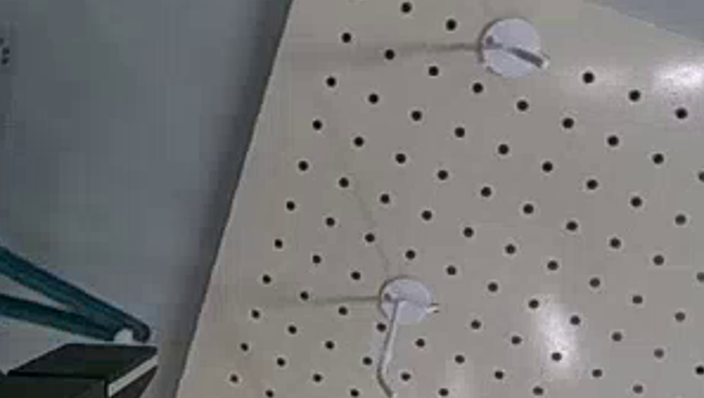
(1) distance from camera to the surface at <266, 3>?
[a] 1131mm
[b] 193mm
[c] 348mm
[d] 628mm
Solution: c
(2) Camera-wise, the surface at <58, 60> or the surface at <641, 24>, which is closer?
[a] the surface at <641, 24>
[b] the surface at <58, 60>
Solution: a
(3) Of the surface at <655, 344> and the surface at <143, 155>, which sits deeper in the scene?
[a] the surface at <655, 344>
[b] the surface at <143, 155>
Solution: b
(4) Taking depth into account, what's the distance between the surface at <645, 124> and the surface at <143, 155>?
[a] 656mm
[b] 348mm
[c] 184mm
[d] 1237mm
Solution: b
